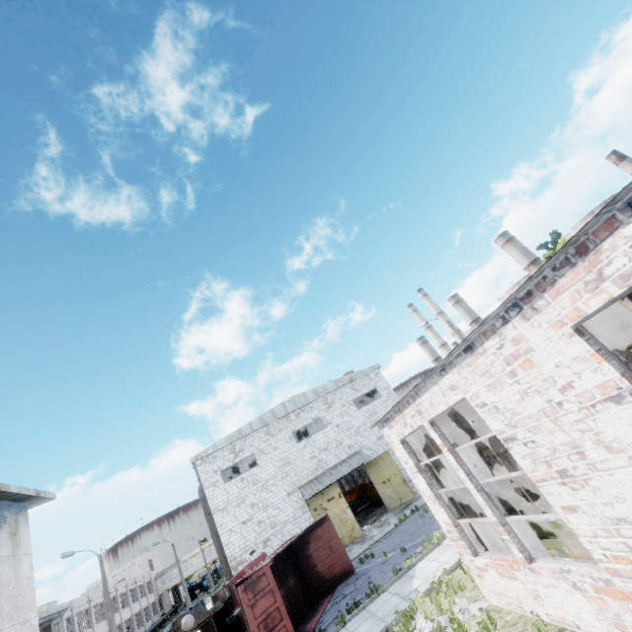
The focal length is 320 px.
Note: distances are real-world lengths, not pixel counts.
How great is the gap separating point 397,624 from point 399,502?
1744 cm

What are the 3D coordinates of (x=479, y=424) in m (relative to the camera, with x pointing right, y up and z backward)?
(5.37, -3.55, -10.38)

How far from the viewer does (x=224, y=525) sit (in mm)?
23219

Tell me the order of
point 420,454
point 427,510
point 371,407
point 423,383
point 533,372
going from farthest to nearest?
point 371,407 → point 427,510 → point 420,454 → point 423,383 → point 533,372

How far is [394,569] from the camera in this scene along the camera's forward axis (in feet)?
46.7

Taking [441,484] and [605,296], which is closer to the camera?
[605,296]

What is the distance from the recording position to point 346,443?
90.8ft

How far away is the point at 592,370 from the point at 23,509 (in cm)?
1312

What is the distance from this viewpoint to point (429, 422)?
7652 millimetres

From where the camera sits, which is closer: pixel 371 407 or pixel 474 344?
pixel 474 344

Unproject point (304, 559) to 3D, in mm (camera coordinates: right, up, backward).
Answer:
(-620, -13288, -17250)

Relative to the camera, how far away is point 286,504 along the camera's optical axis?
24.5m

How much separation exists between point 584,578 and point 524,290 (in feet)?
16.5

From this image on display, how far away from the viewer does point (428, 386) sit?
7.16 metres

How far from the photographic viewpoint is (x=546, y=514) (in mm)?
5676

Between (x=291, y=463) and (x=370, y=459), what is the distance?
6.81 m

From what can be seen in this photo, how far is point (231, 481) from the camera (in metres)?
24.9

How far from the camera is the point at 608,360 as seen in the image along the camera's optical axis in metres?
3.90

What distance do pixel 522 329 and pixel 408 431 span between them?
4.92 metres

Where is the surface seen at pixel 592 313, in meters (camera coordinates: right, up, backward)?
(3.45, 0.03, -3.95)

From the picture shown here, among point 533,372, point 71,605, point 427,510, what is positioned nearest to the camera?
point 533,372

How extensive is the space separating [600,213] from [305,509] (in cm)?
2688
